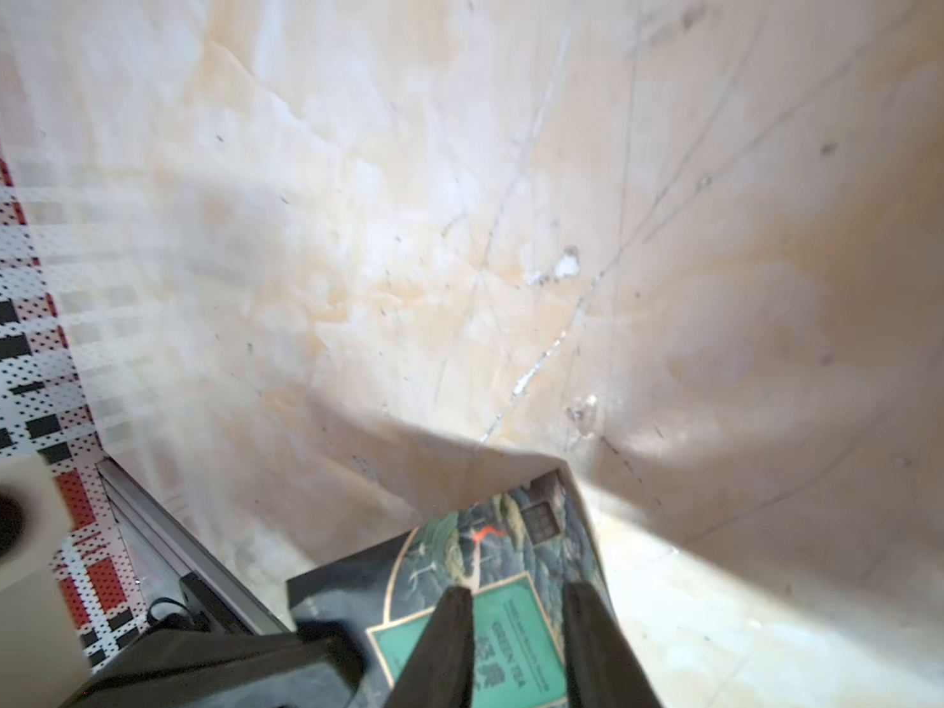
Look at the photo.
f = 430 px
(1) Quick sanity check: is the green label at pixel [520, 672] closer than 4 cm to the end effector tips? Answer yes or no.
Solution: Yes.
